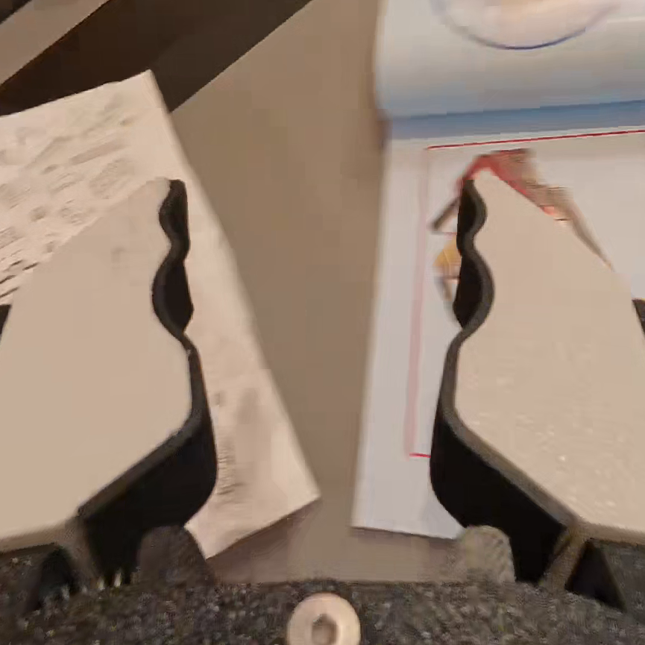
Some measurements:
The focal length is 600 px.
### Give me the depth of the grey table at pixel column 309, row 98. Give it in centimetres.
about 31.3 centimetres

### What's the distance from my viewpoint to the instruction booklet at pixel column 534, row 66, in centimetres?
about 23.3 centimetres

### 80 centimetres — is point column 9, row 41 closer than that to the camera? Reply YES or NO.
YES

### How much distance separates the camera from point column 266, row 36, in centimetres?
about 33.6 centimetres

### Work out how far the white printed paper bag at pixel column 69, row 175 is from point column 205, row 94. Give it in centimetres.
about 9.6 centimetres

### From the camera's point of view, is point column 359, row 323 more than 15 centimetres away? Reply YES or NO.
YES

